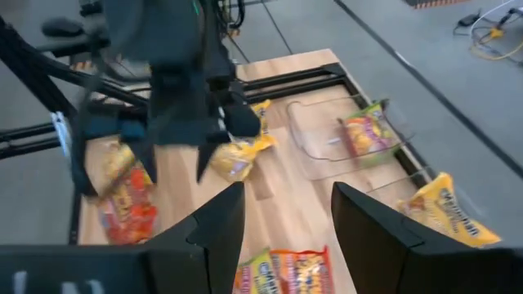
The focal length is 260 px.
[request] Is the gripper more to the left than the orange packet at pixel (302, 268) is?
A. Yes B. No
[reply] A. Yes
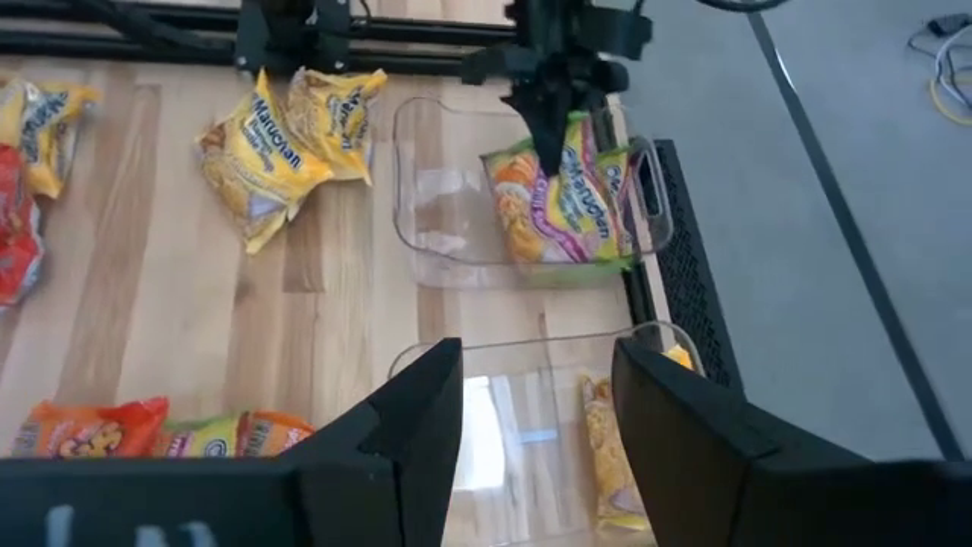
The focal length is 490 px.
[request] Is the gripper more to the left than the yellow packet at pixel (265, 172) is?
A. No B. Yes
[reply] A. No
